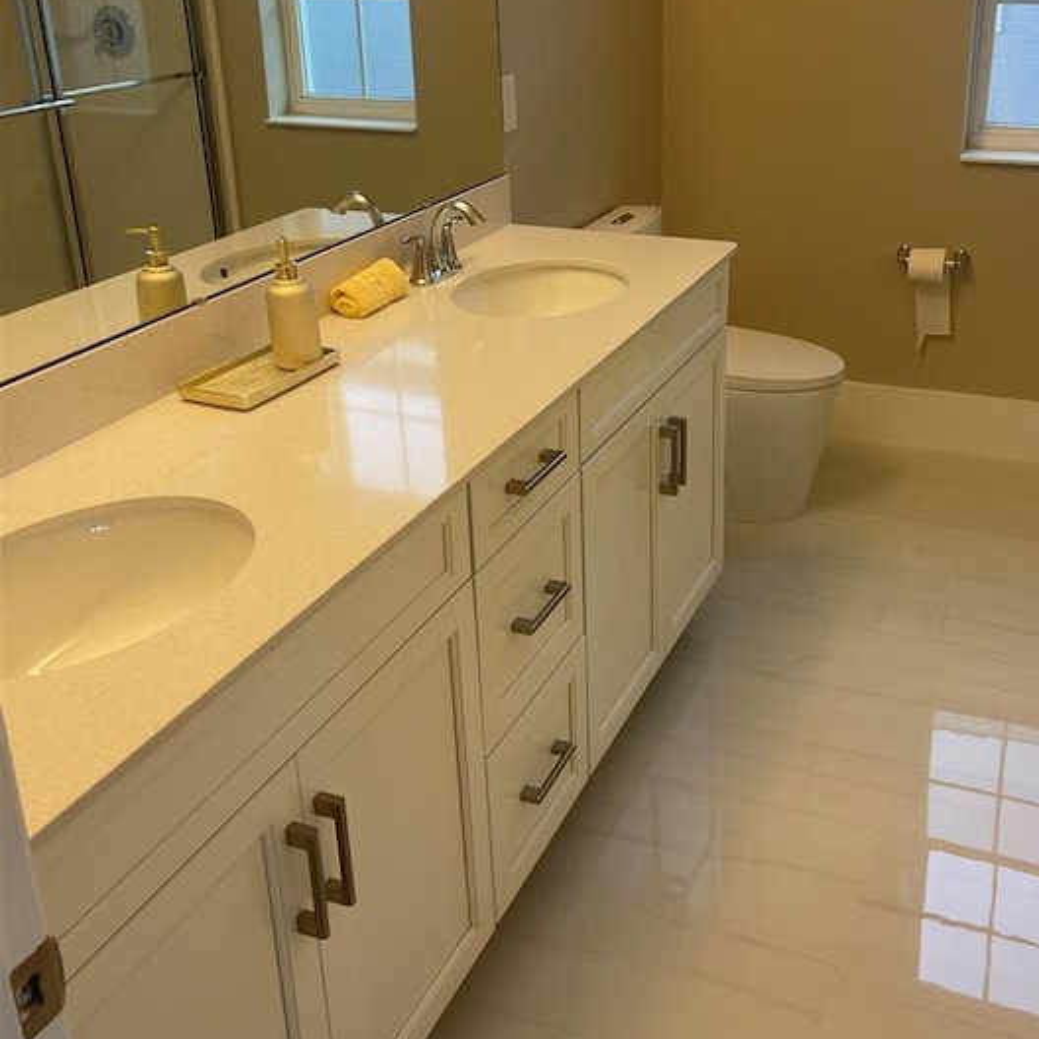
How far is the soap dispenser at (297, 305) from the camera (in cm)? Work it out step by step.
Opposite edges: (281, 239), (300, 370)
Physical size ≈ 19.3 cm
Apparent size = √((300 − 281)² + (370 − 239)²) = 132 px
Focal length ≈ 1230 px
Distance from the camera = focal length × physical size ÷ apparent size = 1230 × 19.3 ÷ 132 = 179.8 cm
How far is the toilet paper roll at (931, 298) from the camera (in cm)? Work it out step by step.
Opposite edges: (923, 247), (922, 349)
Physical size ≈ 29.6 cm
Apparent size = √((923 − 922)² + (349 − 247)²) = 102 px
Distance from the camera = focal length × physical size ÷ apparent size = 1230 × 29.6 ÷ 102 = 356.9 cm
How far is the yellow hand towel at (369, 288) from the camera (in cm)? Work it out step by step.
Opposite edges: (333, 313), (404, 270)
Physical size ≈ 14.2 cm
Apparent size = √((404 − 333)² + (313 − 270)²) = 83 px
Distance from the camera = focal length × physical size ÷ apparent size = 1230 × 14.2 ÷ 83 = 210.4 cm
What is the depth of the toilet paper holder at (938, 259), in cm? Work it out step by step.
Opposite edges: (897, 261), (970, 261)
Physical size ≈ 20.9 cm
Apparent size = 970 − 897 = 73 px
Distance from the camera = focal length × physical size ÷ apparent size = 1230 × 20.9 ÷ 73 = 352.2 cm
